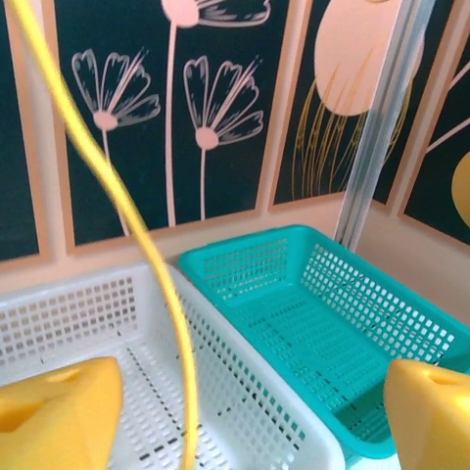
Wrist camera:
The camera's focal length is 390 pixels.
(1) hmm, the white basket seen at 34,332... left of my hand or right?
[1] right
[2] left
Solution: [2] left
(2) Please estimate how far the white basket seen at 34,332 lies ahead of the gripper tips along its pointing axis.
[1] 121.5 centimeters
[2] 27.8 centimeters
[3] 45.4 centimeters
[4] 74.3 centimeters
Solution: [2] 27.8 centimeters
